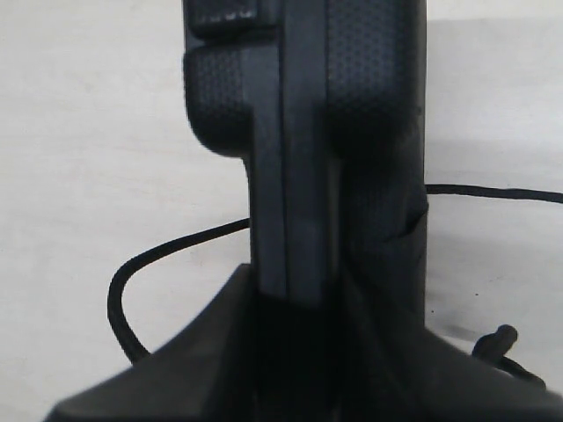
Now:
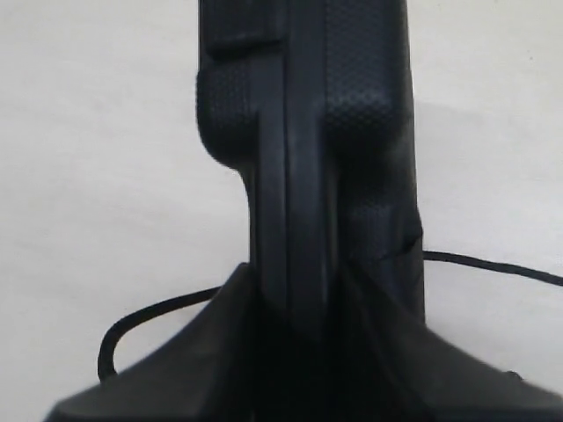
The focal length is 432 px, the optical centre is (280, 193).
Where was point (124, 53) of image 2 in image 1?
[104, 39]
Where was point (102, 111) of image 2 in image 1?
[97, 98]
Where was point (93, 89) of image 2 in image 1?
[86, 79]
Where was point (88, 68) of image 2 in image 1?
[77, 60]
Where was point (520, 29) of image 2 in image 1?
out of view
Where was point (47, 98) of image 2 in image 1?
[51, 96]
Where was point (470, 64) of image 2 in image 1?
out of view
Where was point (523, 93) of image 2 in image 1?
out of view
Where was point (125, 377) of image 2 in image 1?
on the gripper
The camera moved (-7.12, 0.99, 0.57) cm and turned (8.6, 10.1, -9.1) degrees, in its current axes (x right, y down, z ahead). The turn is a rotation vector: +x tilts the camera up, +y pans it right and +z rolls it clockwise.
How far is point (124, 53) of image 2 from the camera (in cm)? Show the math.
Match in image 1: (104, 39)
Lens distortion: small
Corrected for the turn = (104, 39) rotated by (-8.6, -10.1, 9.1) degrees = (42, 66)
Disparity in x = 42 − 124 = -82 px
Pixels from centre = 42 − 280 = -238 px
Depth = (focal length × move right − pixels from centre × move ahead) ÷ disparity = (432 × (-7.12) − (-238) × 0.57) ÷ (-82) = (-3075.84 − (-135.66)) ÷ (-82) = -2940.18 ÷ (-82) = 35.9 cm
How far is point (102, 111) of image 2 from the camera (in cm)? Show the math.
Match in image 1: (97, 98)
Lens distortion: small
Corrected for the turn = (97, 98) rotated by (-8.6, -10.1, 9.1) degrees = (20, 123)
Disparity in x = 20 − 102 = -82 px
Pixels from centre = 20 − 280 = -260 px
Depth = (focal length × move right − pixels from centre × move ahead) ÷ disparity = (432 × (-7.12) − (-260) × 0.57) ÷ (-82) = (-3075.84 − (-148.2)) ÷ (-82) = -2927.64 ÷ (-82) = 35.7 cm
